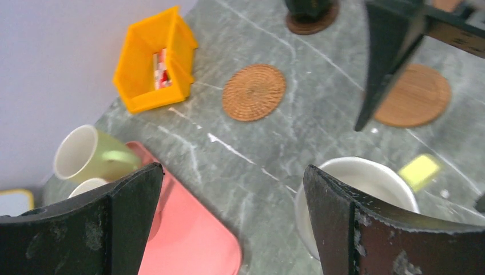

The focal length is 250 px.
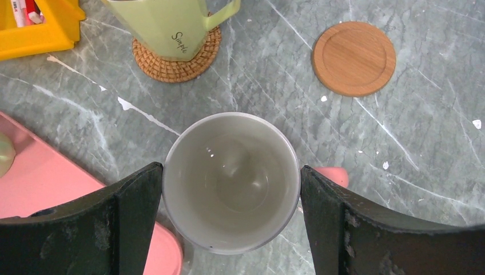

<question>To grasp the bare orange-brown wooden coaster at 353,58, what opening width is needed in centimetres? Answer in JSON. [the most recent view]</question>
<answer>{"answer_cm": 9.2}</answer>
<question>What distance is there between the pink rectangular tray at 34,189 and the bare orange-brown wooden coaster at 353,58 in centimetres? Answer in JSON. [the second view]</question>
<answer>{"answer_cm": 38.5}</answer>
